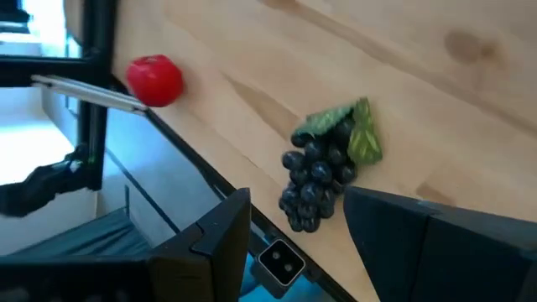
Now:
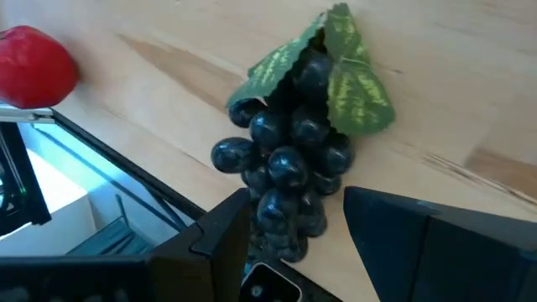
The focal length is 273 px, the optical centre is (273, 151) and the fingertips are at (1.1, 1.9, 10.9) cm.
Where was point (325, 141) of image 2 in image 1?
[343, 162]
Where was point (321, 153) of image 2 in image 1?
[340, 169]
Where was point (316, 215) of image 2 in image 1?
[330, 204]
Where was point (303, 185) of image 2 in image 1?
[327, 184]
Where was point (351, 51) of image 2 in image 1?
[364, 120]
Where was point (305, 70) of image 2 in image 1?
[340, 125]
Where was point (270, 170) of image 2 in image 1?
[312, 172]
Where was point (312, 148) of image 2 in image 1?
[335, 165]
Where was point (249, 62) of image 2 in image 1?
[307, 111]
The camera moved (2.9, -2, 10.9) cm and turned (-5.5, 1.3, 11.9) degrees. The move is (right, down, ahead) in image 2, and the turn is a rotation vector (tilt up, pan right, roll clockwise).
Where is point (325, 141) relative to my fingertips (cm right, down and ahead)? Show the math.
Match in image 1: (343, 162)
Lens distortion: small
Corrected for the turn = (343, 162) rotated by (5.5, -1.3, -11.9) degrees = (335, 122)
Shift in y = 122 - 141 = -19 px
Pixels from centre = 122 - 151 = -29 px
Depth = (focal length × move down - pixels from centre × move ahead) / shift = (273 × (-2) - (-29) × 10.9) / (-19) = (-546 - (-316.1)) / (-19) = -229.9 / (-19) = 12.1 cm
Right of the camera = (x - centre x) × depth / focal length = (325 - 273) × 12.1 / 273 = 2.3 cm
Down from the camera = (y - centre y) × depth / focal length = (141 - 151) × 12.1 / 273 = -0.4 cm
Offset = (right, down, depth) - fingertips = (2.3, -0.4, 12.1) - (1.1, 1.9, 10.9) = (1.2, -2.3, 1.2) cm
If I closed now, would that point be between the fingertips? no
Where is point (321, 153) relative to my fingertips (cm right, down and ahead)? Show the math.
Match in image 1: (340, 169)
Lens distortion: small, but the shift is too small to rely on once the turn is undone
Depth by eye ≈ 12.3 cm
Right of the camera = (x - centre x) × depth / focal length = (321 - 273) × 12.3 / 273 = 2.2 cm
Down from the camera = (y - centre y) × depth / focal length = (153 - 151) × 12.3 / 273 = 0.1 cm
Offset = (right, down, depth) - fingertips = (2.2, 0.1, 12.3) - (1.1, 1.9, 10.9) = (1.1, -1.8, 1.4) cm
If I closed now, would that point be between the fingertips? no
